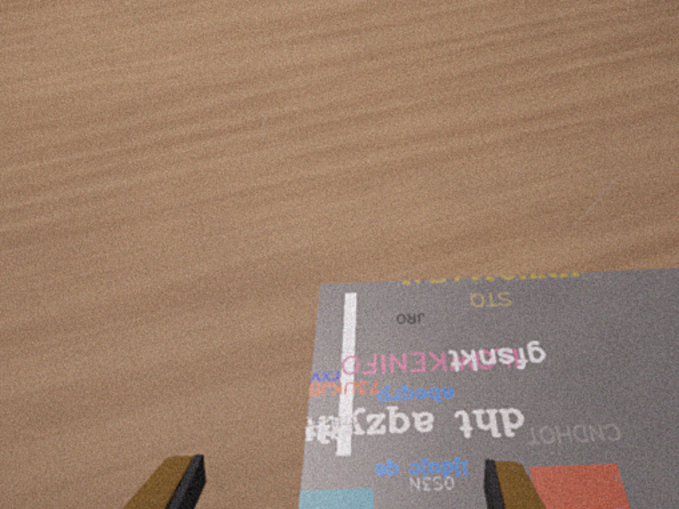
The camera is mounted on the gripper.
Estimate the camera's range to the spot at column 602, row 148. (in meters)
0.220 m.
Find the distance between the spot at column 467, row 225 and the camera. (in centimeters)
20.0 cm.
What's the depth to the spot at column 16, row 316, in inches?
7.7 in.
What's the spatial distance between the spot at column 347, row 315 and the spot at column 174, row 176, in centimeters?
10.7 cm.
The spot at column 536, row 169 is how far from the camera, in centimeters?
21.6 cm.
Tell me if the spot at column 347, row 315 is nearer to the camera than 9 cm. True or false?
False.
